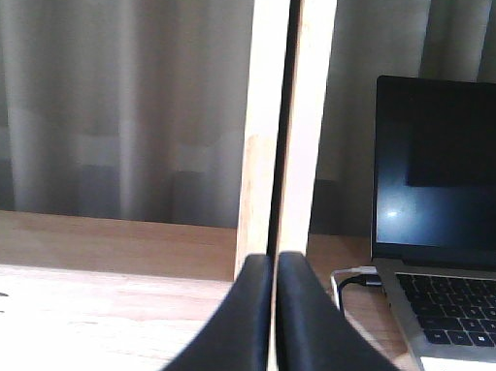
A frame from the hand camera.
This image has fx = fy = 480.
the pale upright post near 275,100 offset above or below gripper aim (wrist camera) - up: 8 mm
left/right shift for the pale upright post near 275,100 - right: 3 mm
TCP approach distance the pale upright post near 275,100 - 160 mm
